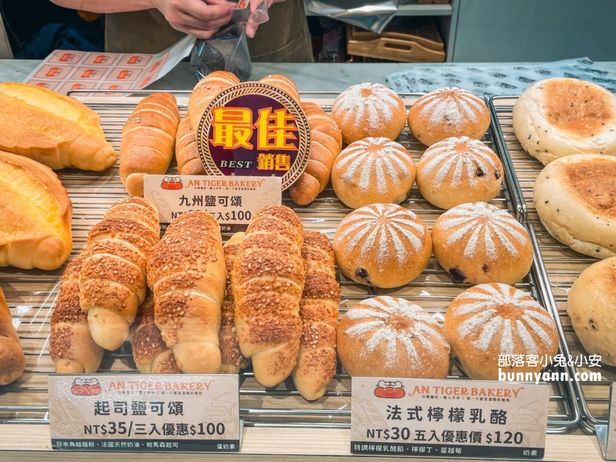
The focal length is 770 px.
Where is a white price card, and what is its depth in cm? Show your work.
Location: (448, 417)
Edge pixels: (352, 416), (546, 421)
Span in the image = √((546 − 352)² + (421 − 416)²) = 194 px
True span ≈ 13.7 cm
Distance = focal length × true span ÷ span in the image = 770 × 13.7 ÷ 194 = 54.4 cm
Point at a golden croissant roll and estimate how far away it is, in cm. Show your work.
Location: (270, 292)
Edge pixels: (268, 386), (271, 205)
Span in the image = √((271 − 268)² + (386 − 205)²) = 181 px
True span ≈ 13.9 cm
Distance = focal length × true span ÷ span in the image = 770 × 13.9 ÷ 181 = 59.1 cm
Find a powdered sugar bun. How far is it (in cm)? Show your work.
Location: (498, 330)
Edge pixels: (443, 325), (557, 335)
Span in the image = √((557 − 443)² + (335 − 325)²) = 114 px
True span ≈ 9.2 cm
Distance = focal length × true span ÷ span in the image = 770 × 9.2 ÷ 114 = 62.1 cm
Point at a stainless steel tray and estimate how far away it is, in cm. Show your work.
Location: (554, 266)
Edge pixels: (499, 96), (603, 424)
Span in the image = √((603 − 499)² + (424 − 96)²) = 344 px
True span ≈ 33.5 cm
Distance = focal length × true span ÷ span in the image = 770 × 33.5 ÷ 344 = 75.0 cm
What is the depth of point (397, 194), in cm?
79.6
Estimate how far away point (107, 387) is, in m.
0.55
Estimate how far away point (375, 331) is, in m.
0.61
